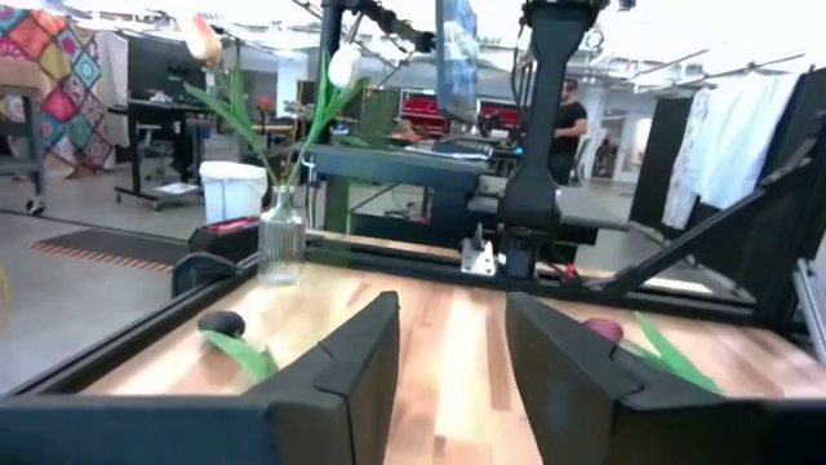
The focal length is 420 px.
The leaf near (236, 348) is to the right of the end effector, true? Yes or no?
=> no
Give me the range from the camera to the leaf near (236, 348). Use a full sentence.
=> The leaf near (236, 348) sits 360mm from the camera.
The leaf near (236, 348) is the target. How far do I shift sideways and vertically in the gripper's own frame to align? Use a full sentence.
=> The gripper should go 167mm to the left and 158mm down.
